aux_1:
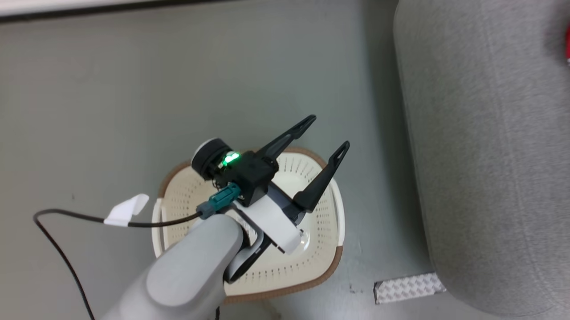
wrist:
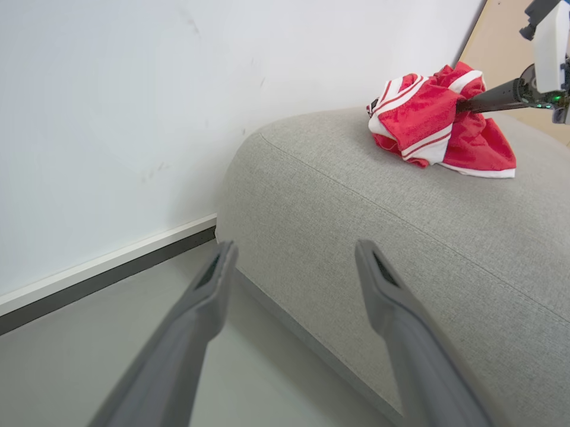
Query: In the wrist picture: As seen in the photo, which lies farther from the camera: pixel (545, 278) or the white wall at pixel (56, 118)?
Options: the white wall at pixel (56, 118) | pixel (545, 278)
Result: the white wall at pixel (56, 118)
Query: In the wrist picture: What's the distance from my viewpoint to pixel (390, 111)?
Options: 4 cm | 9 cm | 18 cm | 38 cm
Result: 38 cm
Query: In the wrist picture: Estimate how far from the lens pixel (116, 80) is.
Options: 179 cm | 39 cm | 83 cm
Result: 39 cm
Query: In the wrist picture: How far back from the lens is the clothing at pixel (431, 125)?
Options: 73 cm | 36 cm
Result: 36 cm
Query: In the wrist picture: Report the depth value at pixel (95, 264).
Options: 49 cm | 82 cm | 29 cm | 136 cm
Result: 49 cm
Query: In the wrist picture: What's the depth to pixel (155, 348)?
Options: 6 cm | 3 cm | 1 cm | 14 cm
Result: 6 cm
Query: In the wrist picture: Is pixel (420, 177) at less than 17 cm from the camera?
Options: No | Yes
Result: No
